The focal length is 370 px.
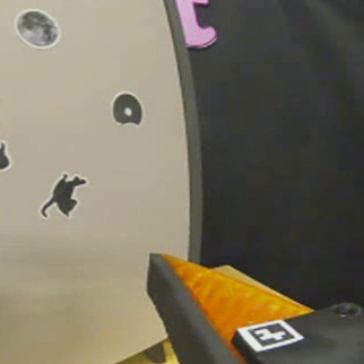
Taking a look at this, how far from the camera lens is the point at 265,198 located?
107.2cm

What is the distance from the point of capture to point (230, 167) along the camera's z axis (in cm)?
100.4

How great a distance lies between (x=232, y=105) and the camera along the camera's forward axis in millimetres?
978

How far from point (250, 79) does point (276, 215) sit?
451 mm

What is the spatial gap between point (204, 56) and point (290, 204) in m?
0.56

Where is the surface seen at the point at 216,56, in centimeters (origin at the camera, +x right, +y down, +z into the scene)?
(10.8, -37.0, 94.1)

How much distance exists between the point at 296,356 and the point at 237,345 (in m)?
0.02

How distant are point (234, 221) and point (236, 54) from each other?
1.700 feet

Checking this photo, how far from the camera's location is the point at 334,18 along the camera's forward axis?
3.195 ft

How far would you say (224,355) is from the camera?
90mm

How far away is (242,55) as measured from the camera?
3.198 ft

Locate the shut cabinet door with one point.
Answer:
[14, 171]

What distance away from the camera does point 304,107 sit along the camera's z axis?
108.6 centimetres

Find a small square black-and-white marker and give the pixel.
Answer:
(269,336)

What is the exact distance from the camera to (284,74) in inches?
41.03

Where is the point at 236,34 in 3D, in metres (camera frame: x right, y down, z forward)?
(0.179, -0.454, 0.960)
